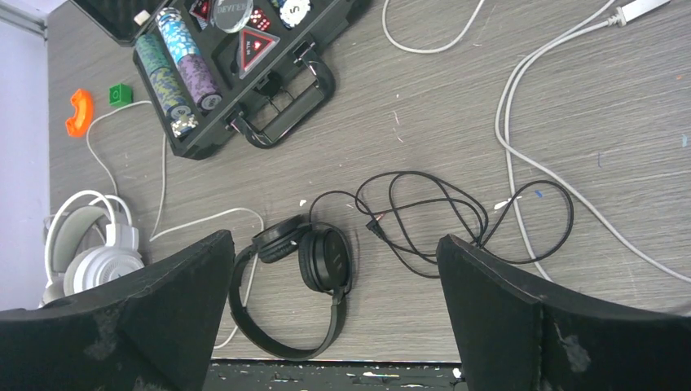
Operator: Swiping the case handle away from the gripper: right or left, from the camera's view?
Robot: Left.
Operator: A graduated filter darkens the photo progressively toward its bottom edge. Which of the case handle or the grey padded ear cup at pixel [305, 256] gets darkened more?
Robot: The grey padded ear cup.
